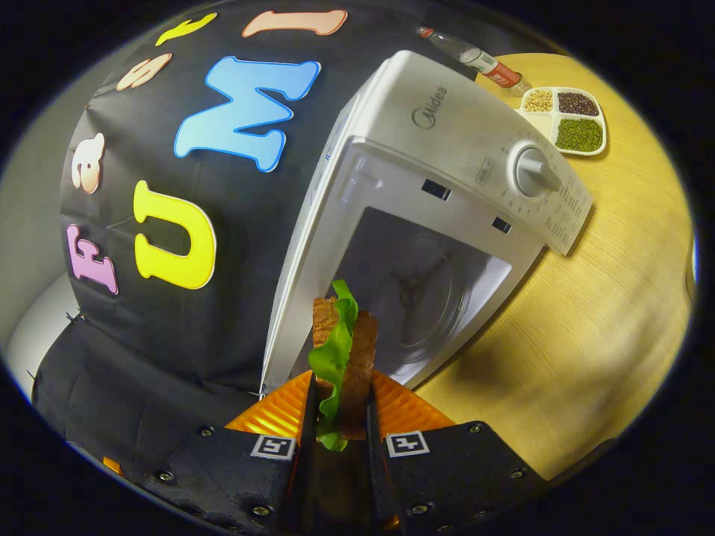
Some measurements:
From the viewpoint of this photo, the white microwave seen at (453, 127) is 10.0 cm away.
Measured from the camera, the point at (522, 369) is 20.7 cm away.
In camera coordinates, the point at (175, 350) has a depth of 63.6 cm.
